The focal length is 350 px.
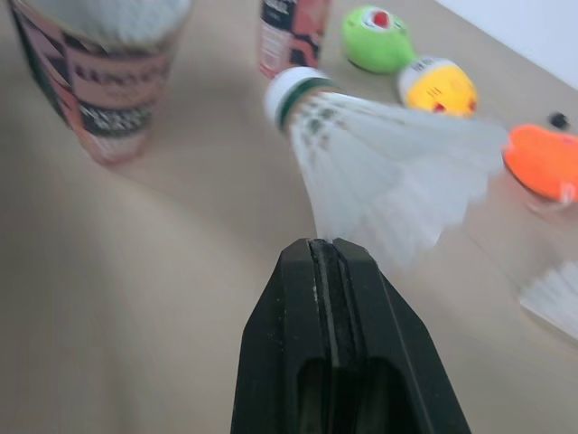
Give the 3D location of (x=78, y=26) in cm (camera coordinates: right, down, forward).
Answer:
(-8.0, -7.2, 13.3)

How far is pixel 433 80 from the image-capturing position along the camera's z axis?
33.2 cm

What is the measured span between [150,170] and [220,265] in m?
0.095

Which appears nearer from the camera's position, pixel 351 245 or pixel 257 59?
pixel 351 245

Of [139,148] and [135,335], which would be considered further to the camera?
[139,148]

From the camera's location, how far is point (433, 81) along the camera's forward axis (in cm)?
33.2

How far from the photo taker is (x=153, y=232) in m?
0.222

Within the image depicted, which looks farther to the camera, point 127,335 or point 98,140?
point 98,140

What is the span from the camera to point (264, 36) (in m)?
0.341

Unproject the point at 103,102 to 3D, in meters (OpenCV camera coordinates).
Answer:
(-0.095, -0.058, 0.178)

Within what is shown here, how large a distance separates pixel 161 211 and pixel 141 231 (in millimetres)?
20

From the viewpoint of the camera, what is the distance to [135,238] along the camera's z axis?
21.7 centimetres

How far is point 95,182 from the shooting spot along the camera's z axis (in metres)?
0.240

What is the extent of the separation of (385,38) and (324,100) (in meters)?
0.315

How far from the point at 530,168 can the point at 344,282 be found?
317 mm

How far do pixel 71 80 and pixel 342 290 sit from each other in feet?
0.545

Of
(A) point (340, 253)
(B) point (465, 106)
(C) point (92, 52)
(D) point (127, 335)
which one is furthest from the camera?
(B) point (465, 106)

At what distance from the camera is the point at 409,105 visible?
348 millimetres

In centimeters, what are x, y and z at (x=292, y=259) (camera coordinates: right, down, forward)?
(0.0, 0.9, 7.4)

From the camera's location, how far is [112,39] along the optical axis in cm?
13.7

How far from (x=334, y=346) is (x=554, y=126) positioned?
0.469 meters

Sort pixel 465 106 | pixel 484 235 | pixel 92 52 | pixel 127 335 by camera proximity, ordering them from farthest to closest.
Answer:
1. pixel 465 106
2. pixel 484 235
3. pixel 127 335
4. pixel 92 52

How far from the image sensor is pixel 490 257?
0.838 ft
